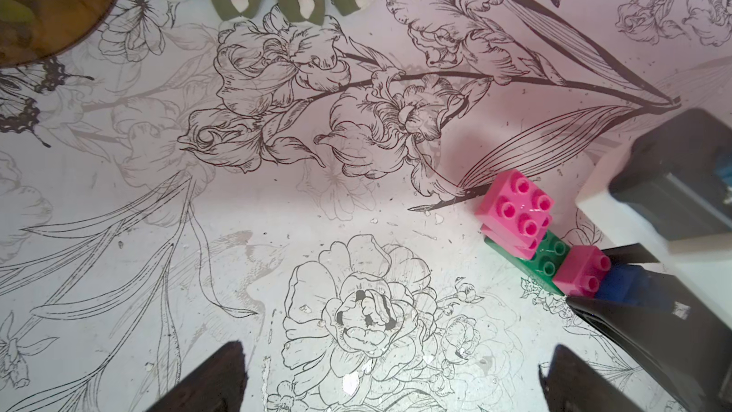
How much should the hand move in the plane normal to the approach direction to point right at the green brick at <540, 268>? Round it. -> right 10 centimeters; down 6 centimeters
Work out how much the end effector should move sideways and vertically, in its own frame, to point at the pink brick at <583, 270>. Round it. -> right 12 centimeters; down 5 centimeters
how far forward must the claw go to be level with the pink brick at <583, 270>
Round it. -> around 9 centimeters
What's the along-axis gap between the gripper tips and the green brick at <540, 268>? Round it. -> around 10 centimeters
